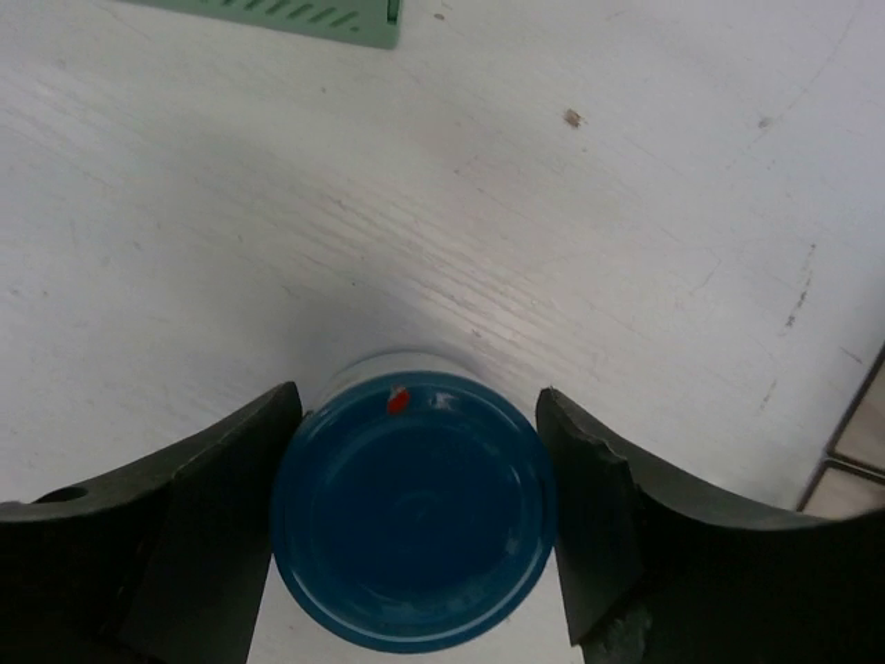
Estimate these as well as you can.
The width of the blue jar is 60 millimetres.
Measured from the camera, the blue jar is 115 millimetres away.
